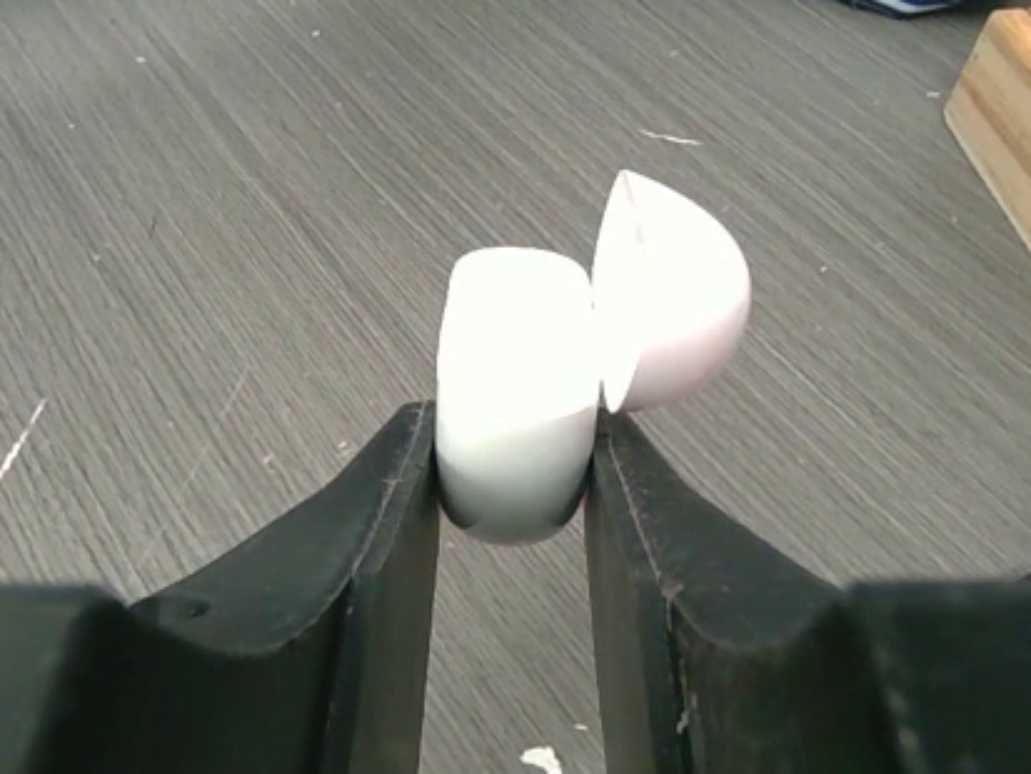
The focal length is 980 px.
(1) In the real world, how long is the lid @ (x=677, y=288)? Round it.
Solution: About 3 cm.
